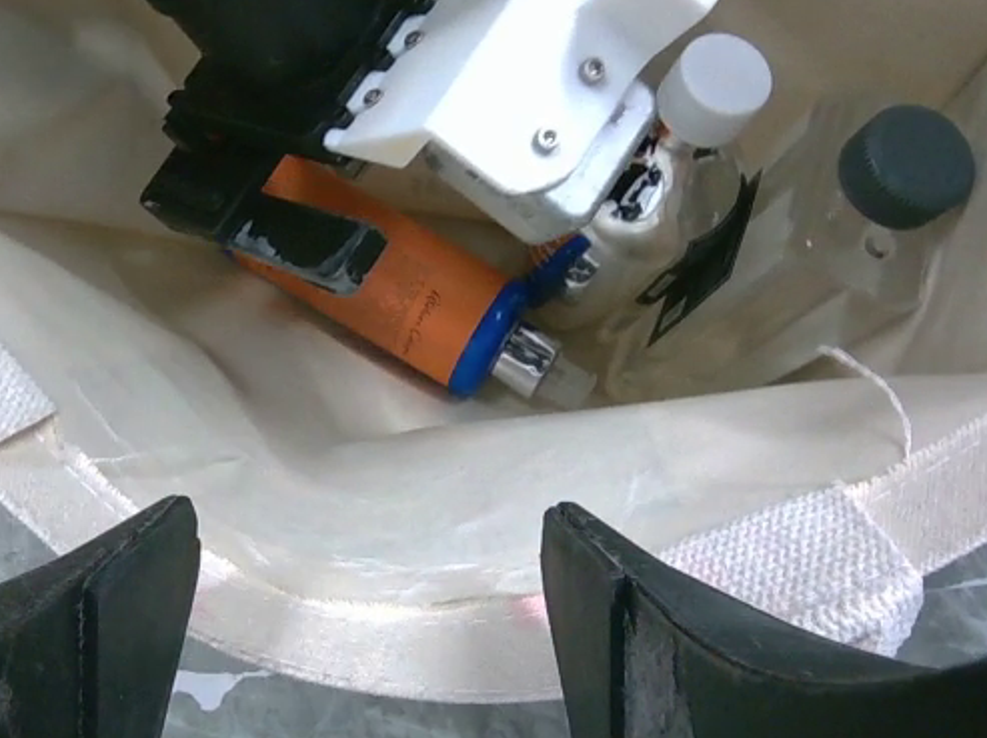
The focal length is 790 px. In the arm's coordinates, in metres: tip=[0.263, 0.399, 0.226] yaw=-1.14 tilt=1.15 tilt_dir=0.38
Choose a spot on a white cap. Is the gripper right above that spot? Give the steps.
White cap: at (715, 87)
Where the gripper would land: (339, 580)
Offset right in the picture ≈ 0.106 m
Offset up in the picture ≈ 0.140 m
Picture right, in the arm's axes = (cos(yaw), sin(yaw)) = (cos(-1.14), sin(-1.14)) = (0.418, -0.909)
Picture up, in the arm's axes = (-sin(yaw), cos(yaw)) = (0.909, 0.418)
Move = offset right * picture right + offset up * picture up = 0.106 * (0.418, -0.909) + 0.140 * (0.909, 0.418) = (0.172, -0.038) m
Target = tip + move = (0.263, 0.399) + (0.172, -0.038) = (0.435, 0.361) m
Length of the move = sqrt(0.172^2 + (-0.038)^2) = 0.176 m
Lined up (within 0.02 m)? 0.176 >= 0.02, so no
